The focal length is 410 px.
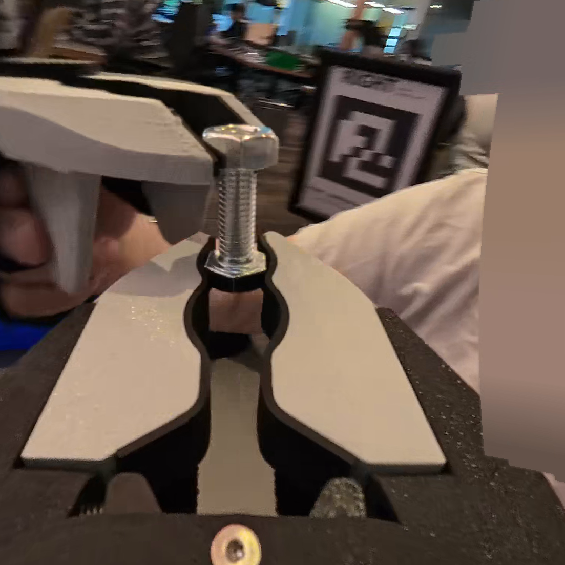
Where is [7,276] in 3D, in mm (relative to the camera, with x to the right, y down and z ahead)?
(-108, -2, 151)

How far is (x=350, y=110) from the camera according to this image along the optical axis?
71.4 cm

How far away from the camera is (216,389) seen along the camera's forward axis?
1.345 ft

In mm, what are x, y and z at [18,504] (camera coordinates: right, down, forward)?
(-37, 31, 55)

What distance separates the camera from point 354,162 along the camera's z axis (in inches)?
29.26

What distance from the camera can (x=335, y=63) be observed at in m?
0.694

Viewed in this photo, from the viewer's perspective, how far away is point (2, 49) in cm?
16.5

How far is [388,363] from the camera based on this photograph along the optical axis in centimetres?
8.4

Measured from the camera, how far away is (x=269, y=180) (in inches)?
126.62

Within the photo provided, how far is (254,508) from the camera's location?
32.4cm

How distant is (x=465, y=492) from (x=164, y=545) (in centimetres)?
4.3
